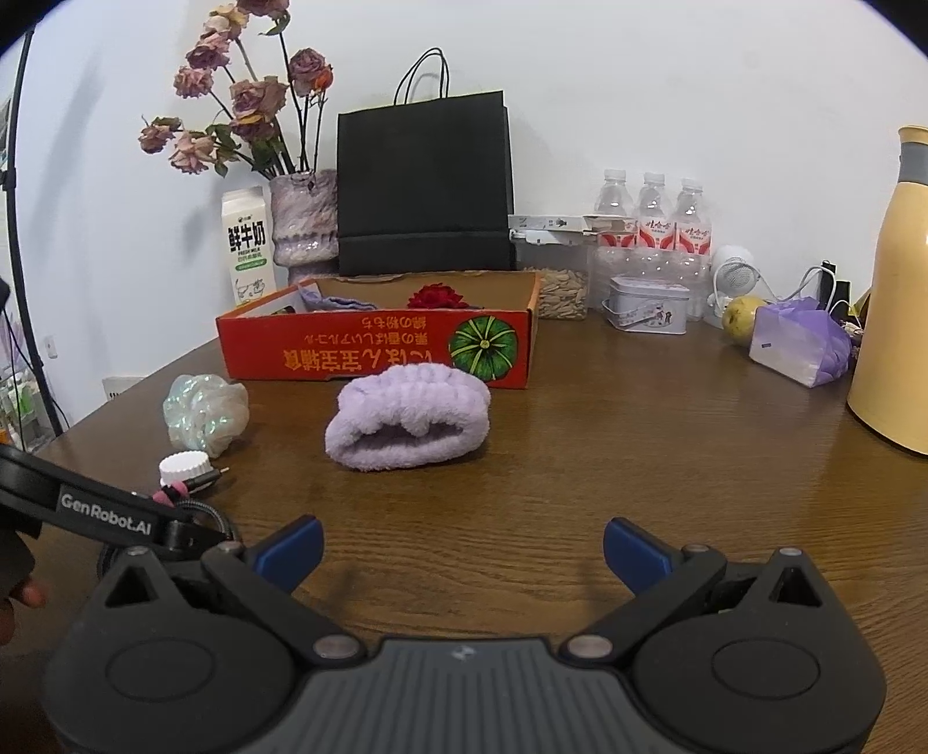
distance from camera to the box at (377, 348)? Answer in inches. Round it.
About 15 in.
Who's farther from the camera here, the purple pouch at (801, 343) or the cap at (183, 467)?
My answer is the purple pouch.
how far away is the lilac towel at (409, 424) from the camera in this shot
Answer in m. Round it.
Looks like 0.24 m.
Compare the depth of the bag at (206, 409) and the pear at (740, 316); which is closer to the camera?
The bag, I think.
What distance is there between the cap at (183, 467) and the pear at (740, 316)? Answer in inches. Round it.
Estimated: 23 in.
